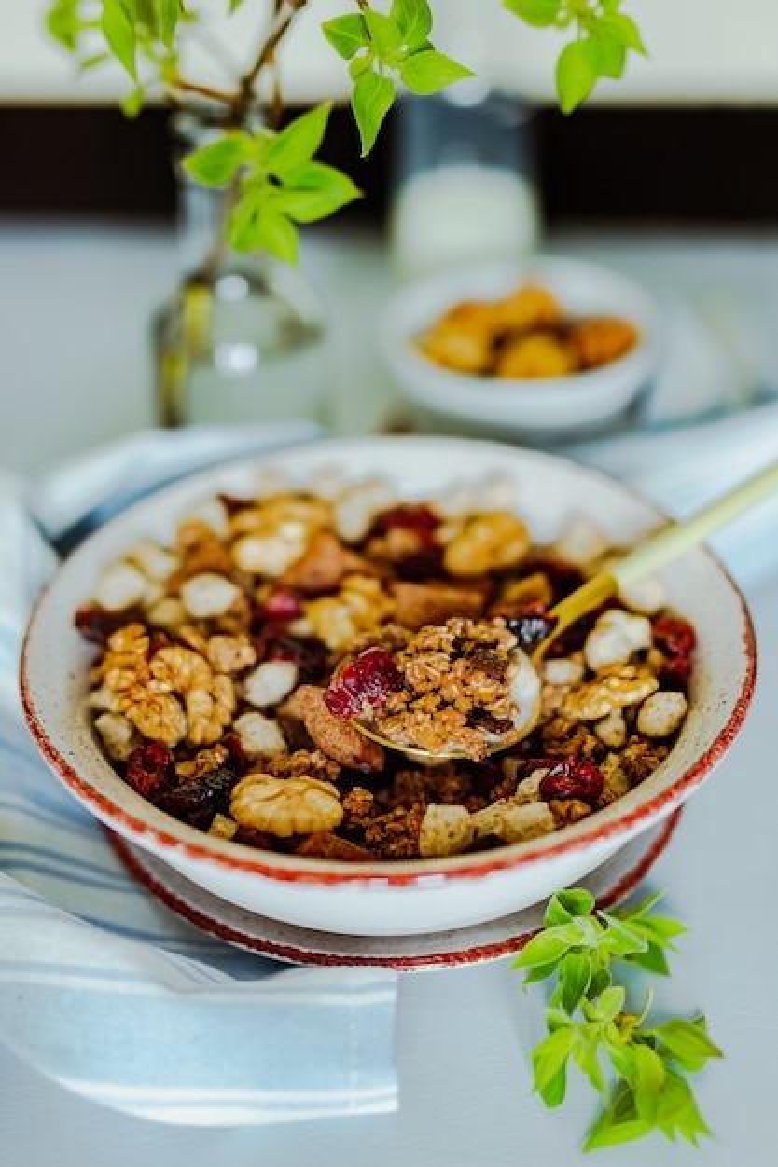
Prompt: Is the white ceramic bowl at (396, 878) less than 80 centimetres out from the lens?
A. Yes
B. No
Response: A

